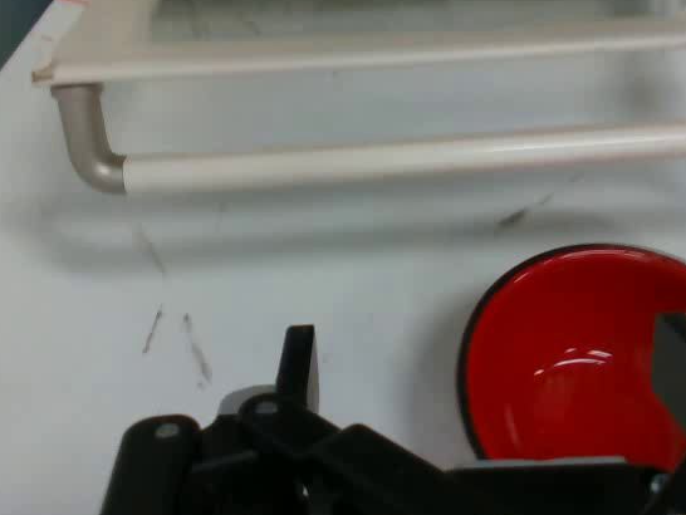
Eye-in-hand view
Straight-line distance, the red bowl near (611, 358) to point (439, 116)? 18.5 centimeters
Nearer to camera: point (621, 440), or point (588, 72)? point (621, 440)
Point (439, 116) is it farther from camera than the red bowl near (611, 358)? yes
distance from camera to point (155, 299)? 40.5 centimeters
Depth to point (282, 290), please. 40.4 centimeters
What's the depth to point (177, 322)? 39.7 centimeters
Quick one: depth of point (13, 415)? 37.2 centimeters
